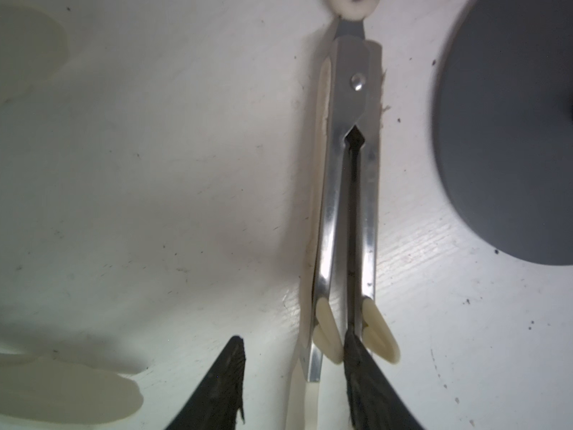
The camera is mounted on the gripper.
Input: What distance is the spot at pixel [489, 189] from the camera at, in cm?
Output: The depth is 11.3 cm.
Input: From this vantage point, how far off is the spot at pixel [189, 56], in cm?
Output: Roughly 10.9 cm.
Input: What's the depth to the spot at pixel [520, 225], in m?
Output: The spot at pixel [520, 225] sits about 0.115 m away.
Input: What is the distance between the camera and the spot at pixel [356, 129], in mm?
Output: About 100 mm from the camera.
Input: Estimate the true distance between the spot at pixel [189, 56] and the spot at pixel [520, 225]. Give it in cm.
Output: Roughly 17.5 cm.
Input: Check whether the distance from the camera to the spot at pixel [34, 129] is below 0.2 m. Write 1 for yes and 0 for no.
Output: 1
